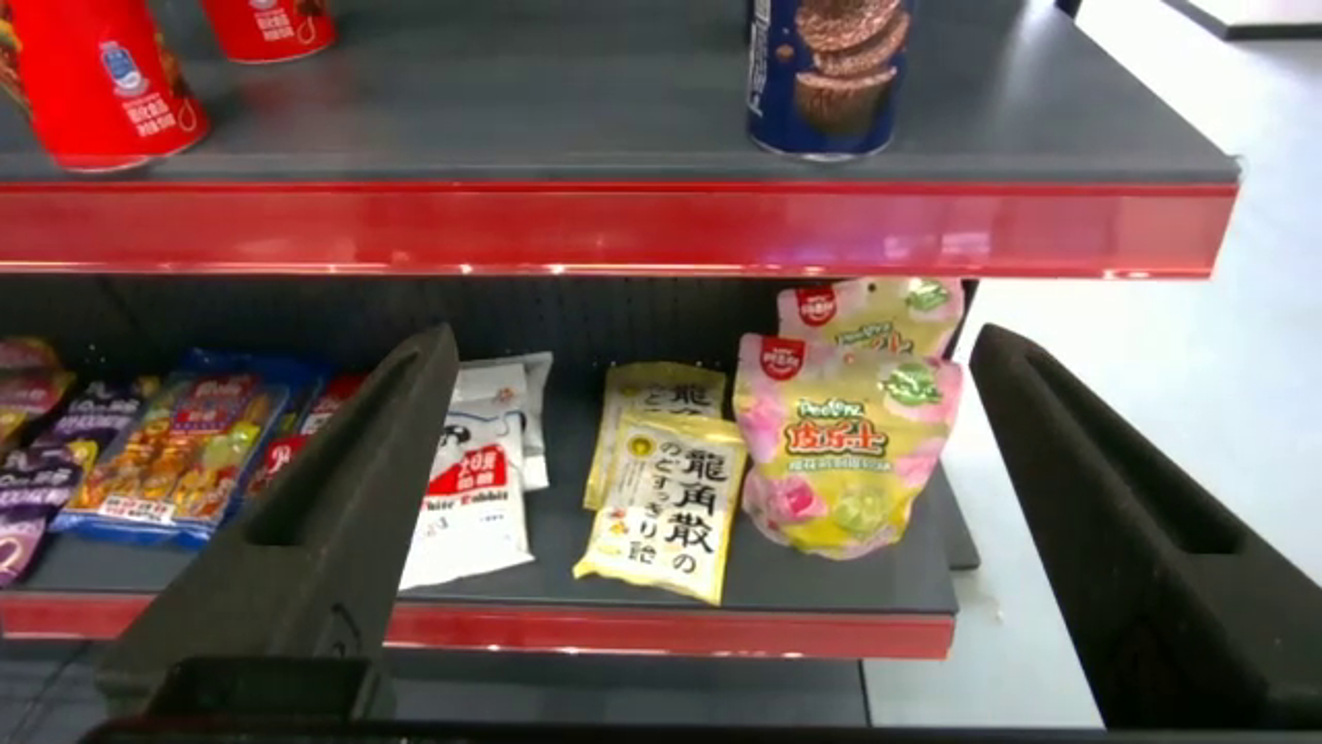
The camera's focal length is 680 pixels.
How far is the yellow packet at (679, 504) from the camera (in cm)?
64.4
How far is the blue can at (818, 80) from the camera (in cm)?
27.1
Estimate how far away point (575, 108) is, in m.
0.340
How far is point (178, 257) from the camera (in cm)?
31.1
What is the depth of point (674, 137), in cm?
31.0
